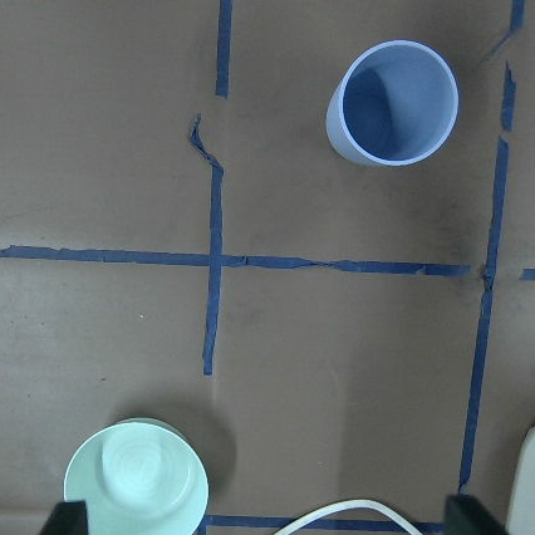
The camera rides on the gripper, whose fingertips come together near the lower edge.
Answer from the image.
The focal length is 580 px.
**Lateral shift needed to align the end effector with the cup near (137, 474), in centimetres? Round it.**
9 cm to the left

**Forward gap along the gripper's axis between gripper tips and the cup near (137, 474), in centimetres? Round it.**
35 cm

